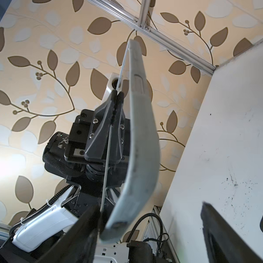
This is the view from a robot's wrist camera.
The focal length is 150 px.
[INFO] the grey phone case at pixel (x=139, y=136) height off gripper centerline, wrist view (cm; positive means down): -5.9
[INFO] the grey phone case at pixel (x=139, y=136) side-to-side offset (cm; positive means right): -0.4
